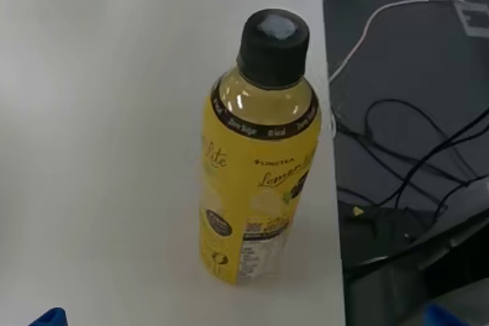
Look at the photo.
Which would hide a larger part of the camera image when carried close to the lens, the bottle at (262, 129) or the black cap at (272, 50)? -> The bottle.
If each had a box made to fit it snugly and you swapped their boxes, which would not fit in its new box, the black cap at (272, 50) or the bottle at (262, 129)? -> The bottle.
